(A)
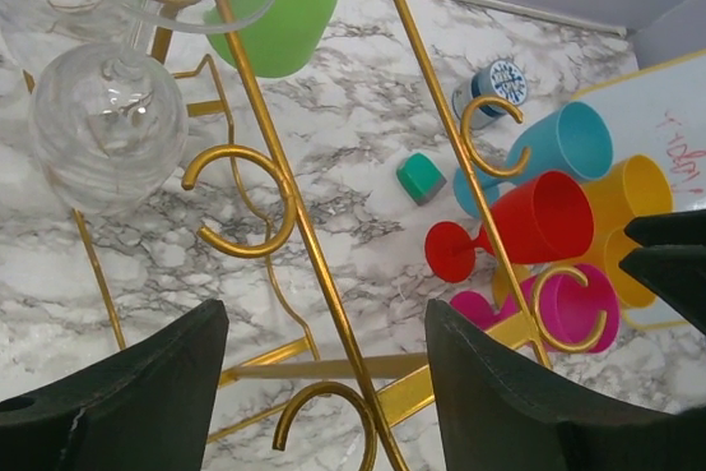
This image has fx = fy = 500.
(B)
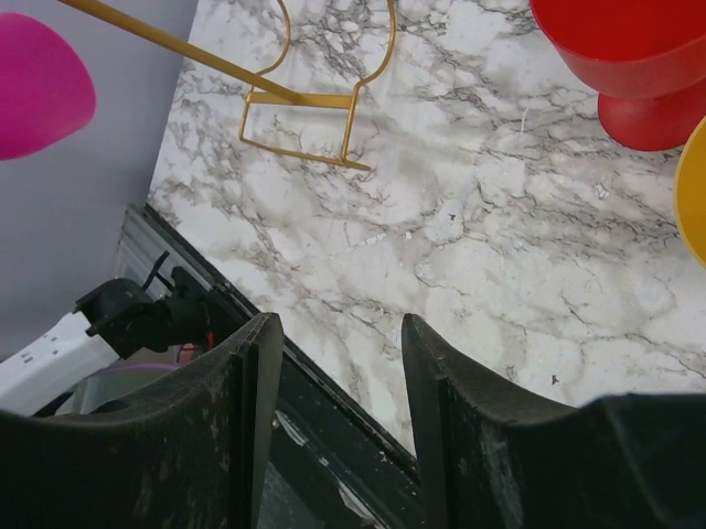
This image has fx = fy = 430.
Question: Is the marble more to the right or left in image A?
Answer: left

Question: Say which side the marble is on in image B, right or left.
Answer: right

